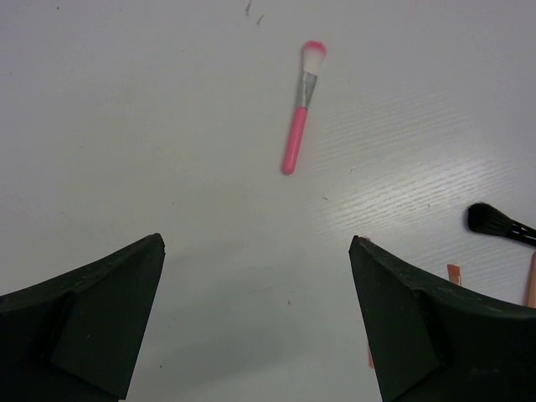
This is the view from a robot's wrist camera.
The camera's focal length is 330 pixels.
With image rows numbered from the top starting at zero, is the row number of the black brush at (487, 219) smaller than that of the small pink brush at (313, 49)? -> no
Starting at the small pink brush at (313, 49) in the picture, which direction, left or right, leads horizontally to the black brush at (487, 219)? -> right
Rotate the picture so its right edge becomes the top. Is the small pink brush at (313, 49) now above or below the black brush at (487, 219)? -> below
